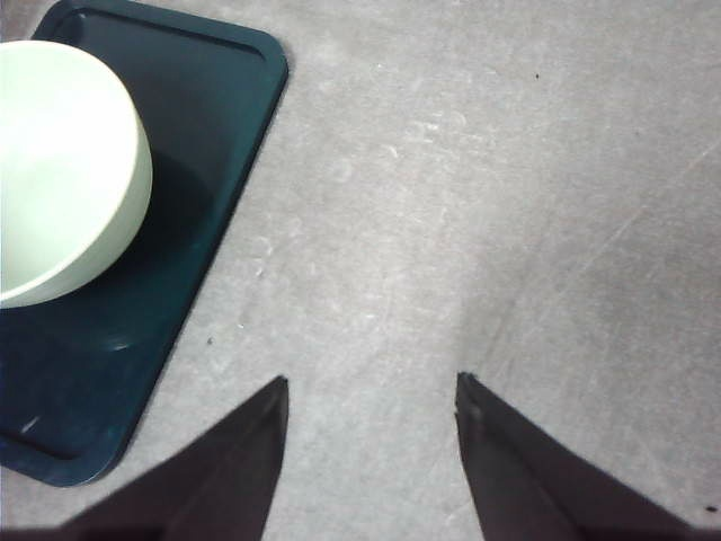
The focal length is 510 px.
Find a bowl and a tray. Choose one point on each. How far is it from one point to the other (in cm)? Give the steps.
Bowl: pixel (76, 166), depth: about 28.4 cm
Tray: pixel (83, 355), depth: about 26.0 cm
Difference in the image plane: about 10.3 cm
Depth difference = 28.4 - 26.0 = 2.4 cm
Total distance = sqrt(difference in the image plane^2 + depth difference^2) = sqrt(10.3^2 + 2.4^2) = 10.6 cm
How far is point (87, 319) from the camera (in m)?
0.266
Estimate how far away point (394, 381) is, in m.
0.253
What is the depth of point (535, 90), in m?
0.297
